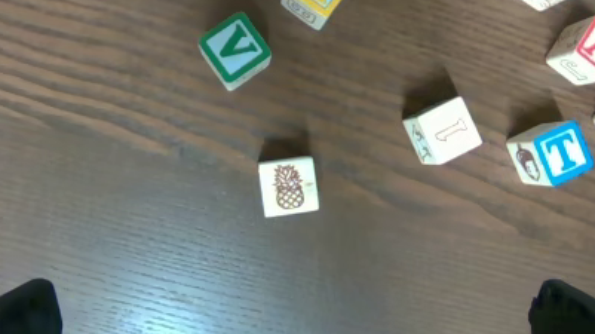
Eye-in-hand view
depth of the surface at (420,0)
30.3 cm.
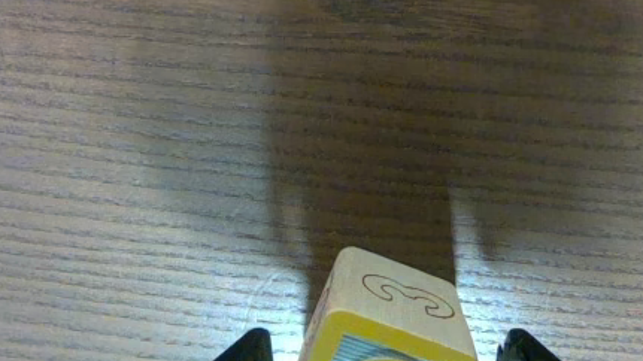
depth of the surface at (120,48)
11.0 cm.
